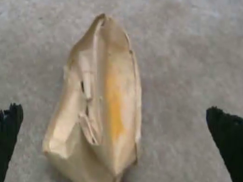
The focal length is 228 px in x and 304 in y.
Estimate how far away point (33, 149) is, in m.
0.26
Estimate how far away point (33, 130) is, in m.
0.27
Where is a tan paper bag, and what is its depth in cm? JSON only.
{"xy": [99, 108], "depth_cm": 23.0}
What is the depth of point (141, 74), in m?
0.33
